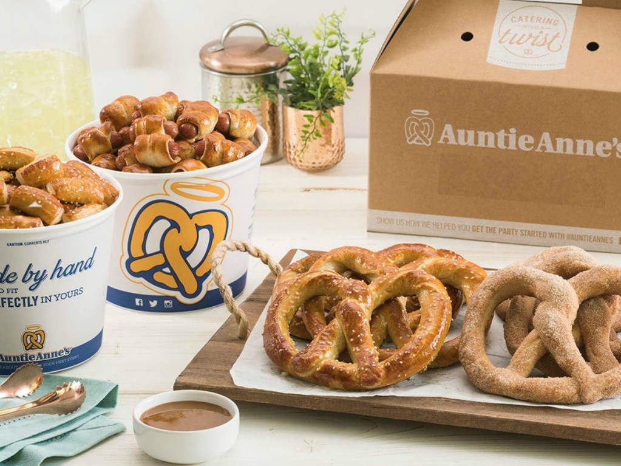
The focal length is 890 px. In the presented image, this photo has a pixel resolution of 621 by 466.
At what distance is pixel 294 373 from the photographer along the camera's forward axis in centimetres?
99

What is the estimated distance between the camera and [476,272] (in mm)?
1116

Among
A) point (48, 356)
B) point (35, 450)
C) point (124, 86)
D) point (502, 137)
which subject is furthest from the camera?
point (124, 86)

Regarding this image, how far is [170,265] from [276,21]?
36.4 inches

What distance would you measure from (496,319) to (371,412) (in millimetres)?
276

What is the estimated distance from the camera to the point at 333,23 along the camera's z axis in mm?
1776

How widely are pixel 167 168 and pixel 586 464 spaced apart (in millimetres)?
630

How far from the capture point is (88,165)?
1.15m

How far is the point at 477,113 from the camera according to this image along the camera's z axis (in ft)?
4.64

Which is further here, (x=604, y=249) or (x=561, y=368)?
(x=604, y=249)

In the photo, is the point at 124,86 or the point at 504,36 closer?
the point at 504,36

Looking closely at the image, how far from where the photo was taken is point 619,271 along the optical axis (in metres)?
1.01

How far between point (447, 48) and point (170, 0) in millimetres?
776

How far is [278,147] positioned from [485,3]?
0.60 m

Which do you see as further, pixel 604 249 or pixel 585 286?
pixel 604 249

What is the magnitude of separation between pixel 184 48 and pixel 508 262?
0.96 meters

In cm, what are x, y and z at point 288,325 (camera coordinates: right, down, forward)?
(-3, 11, 106)

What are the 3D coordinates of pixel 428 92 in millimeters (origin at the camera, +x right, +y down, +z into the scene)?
(189, -225, 1423)

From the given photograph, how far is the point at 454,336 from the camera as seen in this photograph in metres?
1.11

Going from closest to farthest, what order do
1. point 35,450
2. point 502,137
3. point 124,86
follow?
point 35,450 → point 502,137 → point 124,86

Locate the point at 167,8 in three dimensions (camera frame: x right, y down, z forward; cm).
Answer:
(-31, -50, 197)

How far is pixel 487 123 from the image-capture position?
141cm

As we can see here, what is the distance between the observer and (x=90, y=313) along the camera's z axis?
3.50ft
